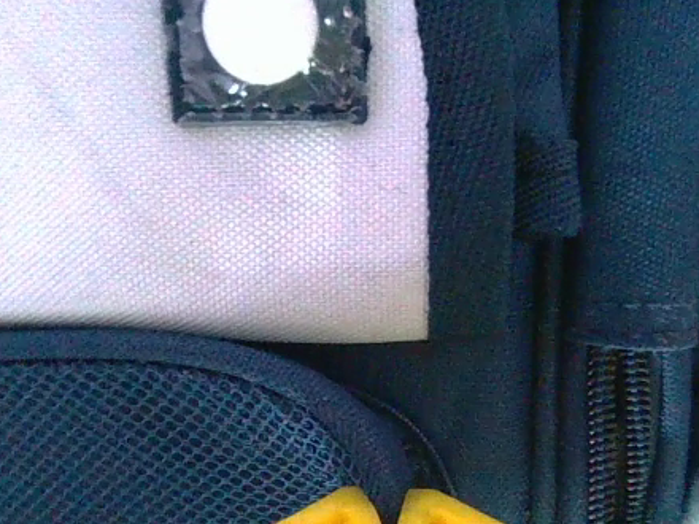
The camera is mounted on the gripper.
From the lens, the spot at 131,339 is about 9 cm away.
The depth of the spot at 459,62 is 8 cm.
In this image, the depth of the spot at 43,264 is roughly 9 cm.
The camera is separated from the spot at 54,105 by 8 cm.
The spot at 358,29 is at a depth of 8 cm.
